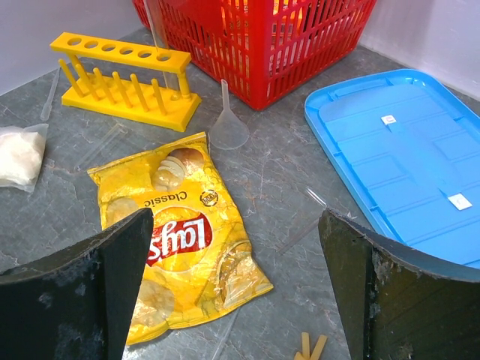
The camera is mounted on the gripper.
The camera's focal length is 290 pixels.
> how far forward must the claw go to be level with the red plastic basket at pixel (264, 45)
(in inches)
about 11.0 in
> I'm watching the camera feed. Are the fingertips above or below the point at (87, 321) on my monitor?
above
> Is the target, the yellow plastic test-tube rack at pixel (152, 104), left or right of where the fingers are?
left
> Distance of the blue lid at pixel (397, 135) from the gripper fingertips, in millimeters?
about 387 mm
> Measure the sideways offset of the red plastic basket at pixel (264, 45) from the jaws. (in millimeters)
37 mm to the right
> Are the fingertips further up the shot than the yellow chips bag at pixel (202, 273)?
yes
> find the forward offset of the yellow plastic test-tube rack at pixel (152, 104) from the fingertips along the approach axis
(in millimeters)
about 327 mm
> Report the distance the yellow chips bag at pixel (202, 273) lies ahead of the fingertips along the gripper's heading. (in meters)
about 0.051 m
